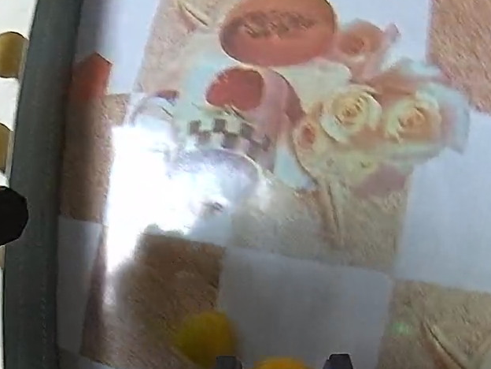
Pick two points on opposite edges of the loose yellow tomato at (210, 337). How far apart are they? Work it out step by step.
Real size ≈ 2.2 cm
Opposite edges: (180, 355), (232, 324)
Size in the image = √((232 − 180)² + (355 − 324)²) = 61 px
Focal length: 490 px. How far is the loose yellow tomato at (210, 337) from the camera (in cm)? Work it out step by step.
Depth = focal length × real size ÷ size in the image = 490 × 2.2 ÷ 61 = 17.7 cm
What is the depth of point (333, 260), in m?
0.17
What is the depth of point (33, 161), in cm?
20.6
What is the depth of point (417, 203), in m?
0.17
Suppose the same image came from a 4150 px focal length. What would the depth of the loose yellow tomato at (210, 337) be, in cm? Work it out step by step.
Depth = focal length × real size ÷ size in the image = 4150 × 2.2 ÷ 61 = 149.7 cm
